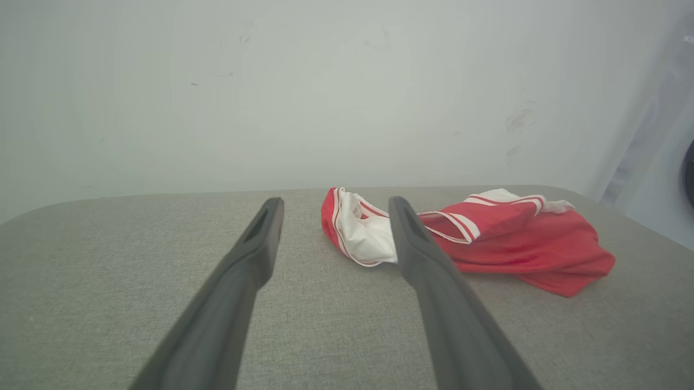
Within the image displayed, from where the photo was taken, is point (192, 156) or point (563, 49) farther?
point (563, 49)

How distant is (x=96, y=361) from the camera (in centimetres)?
19.1

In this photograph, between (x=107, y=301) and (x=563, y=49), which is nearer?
(x=107, y=301)

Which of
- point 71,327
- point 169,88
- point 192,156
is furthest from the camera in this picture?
point 192,156

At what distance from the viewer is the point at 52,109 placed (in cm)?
50.6

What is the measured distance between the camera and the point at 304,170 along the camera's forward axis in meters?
0.68

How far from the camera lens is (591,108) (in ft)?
2.66

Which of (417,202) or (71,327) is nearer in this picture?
(71,327)

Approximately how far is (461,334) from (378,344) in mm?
197

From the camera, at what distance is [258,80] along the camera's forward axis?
0.57 m

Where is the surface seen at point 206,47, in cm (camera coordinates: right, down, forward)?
(-28.0, -28.0, 52.3)

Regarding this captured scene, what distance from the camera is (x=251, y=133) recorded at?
61.3 cm

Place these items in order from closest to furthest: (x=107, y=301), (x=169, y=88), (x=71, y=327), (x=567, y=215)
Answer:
(x=71, y=327)
(x=107, y=301)
(x=567, y=215)
(x=169, y=88)

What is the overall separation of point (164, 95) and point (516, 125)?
2.976 feet

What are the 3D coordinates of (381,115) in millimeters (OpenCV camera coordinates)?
(89, -180, 663)

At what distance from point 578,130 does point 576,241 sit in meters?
0.76

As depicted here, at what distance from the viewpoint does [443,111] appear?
698 millimetres

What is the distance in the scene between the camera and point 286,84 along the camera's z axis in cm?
58.4

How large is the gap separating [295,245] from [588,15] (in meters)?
0.96

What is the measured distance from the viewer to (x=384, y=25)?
0.58 meters

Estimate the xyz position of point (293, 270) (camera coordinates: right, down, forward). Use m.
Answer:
(-0.058, 0.091, 0.290)

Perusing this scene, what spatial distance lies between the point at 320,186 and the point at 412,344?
0.52 m

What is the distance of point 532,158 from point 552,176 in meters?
0.14
